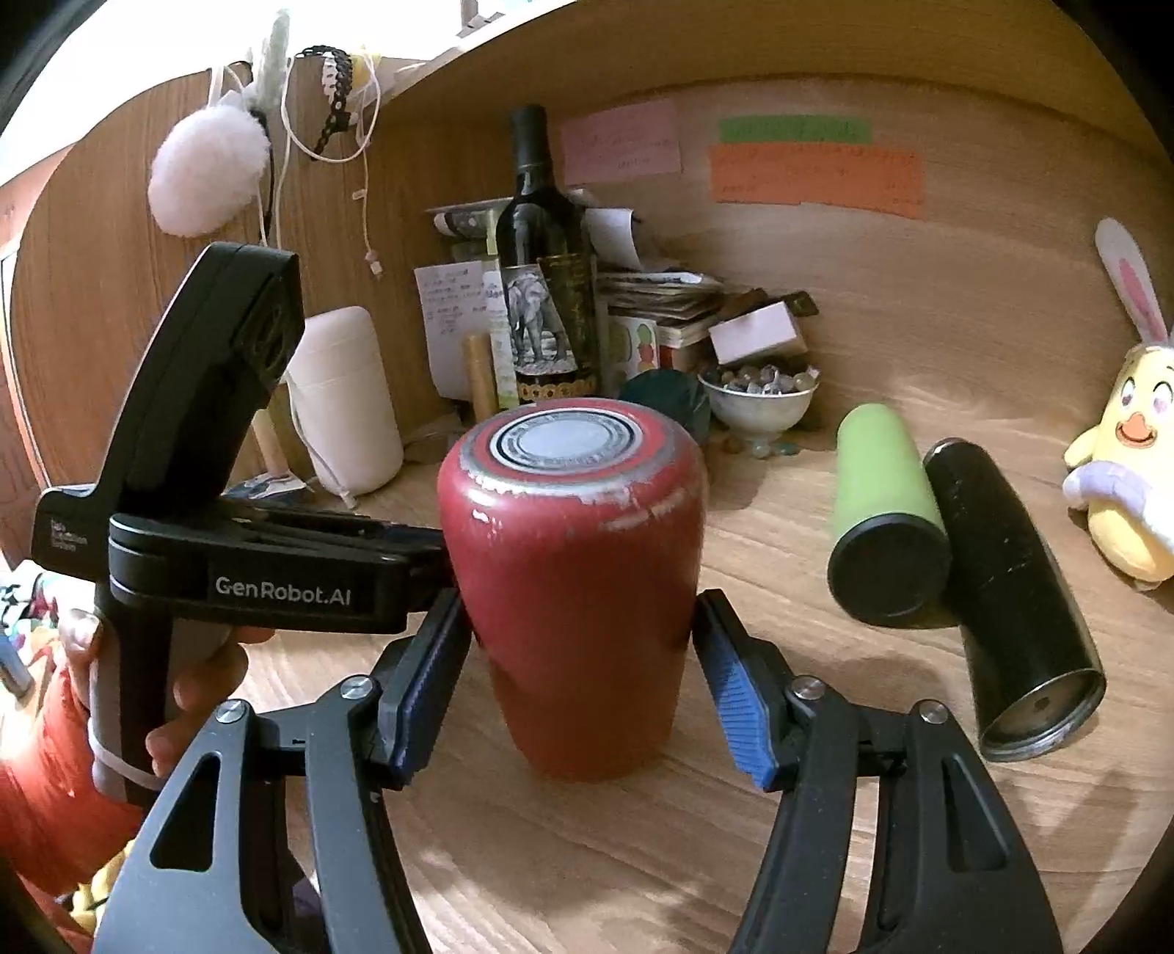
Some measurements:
**Would it be a mistake to say the wine bottle at (544, 253) is farther from the camera than the red cup?**
No.

**If someone said the wine bottle at (544, 253) is farther from the camera than the red cup, would they be wrong or right?**
Right.

